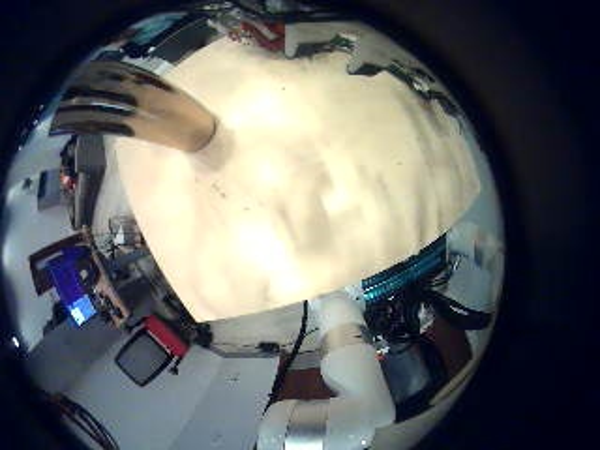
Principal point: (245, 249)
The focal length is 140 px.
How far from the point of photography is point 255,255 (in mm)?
283

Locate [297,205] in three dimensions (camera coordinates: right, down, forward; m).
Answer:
(0.086, -0.077, 0.230)

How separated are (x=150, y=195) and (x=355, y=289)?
569 millimetres

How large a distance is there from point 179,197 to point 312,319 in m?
1.313

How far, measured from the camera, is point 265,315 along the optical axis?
3.901ft

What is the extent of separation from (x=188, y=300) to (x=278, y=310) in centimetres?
93.2

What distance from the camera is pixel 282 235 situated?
0.254m

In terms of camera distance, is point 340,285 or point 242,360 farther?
point 242,360

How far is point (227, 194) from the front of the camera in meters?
0.260

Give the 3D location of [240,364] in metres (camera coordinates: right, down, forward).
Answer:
(-0.079, 1.372, 1.369)

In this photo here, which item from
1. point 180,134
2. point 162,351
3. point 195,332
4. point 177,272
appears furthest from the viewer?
point 195,332

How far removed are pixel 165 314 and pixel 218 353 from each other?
861 mm

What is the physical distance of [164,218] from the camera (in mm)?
328

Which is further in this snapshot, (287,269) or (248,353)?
(248,353)

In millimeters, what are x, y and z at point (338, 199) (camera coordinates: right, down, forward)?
(155, -85, 205)

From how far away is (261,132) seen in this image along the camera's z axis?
0.673 feet

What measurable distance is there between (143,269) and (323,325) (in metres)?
1.855

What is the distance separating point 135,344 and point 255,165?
1.652 meters

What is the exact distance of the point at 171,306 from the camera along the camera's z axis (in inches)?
55.22

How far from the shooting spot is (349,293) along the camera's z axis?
27.0 centimetres

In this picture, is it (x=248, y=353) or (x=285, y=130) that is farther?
(x=248, y=353)

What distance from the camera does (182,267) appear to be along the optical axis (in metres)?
0.358

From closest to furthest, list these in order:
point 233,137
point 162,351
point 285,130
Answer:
point 285,130 → point 233,137 → point 162,351
